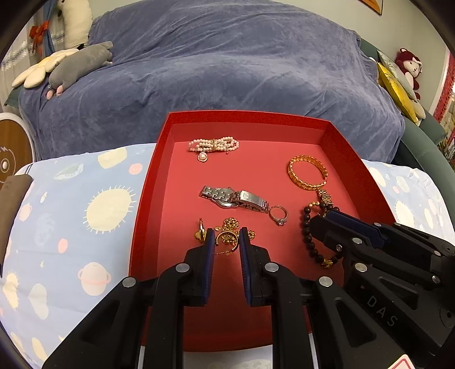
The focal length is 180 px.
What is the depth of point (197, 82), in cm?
52.2
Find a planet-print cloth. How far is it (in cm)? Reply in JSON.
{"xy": [87, 242], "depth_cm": 13.7}
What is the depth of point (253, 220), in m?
0.174
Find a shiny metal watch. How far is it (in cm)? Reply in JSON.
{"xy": [225, 197], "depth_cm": 18.0}
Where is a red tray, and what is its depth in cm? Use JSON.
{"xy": [171, 205], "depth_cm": 17.7}
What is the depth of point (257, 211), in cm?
18.0
